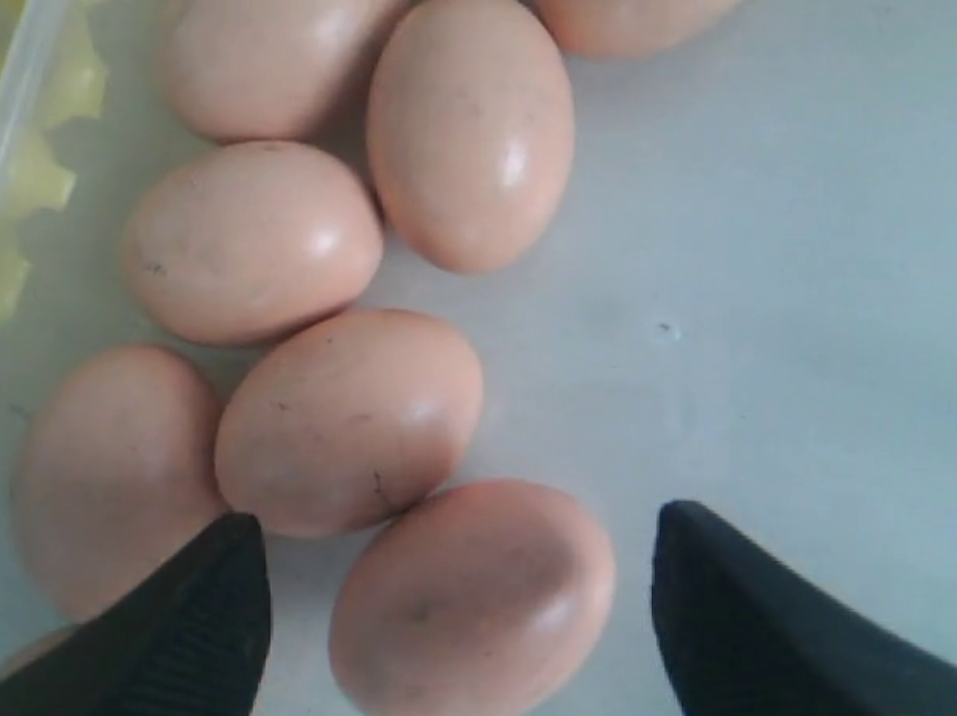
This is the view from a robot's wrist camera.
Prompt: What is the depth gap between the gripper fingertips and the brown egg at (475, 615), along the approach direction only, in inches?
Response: 0.5 in

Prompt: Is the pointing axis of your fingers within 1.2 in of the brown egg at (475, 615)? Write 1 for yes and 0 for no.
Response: 1

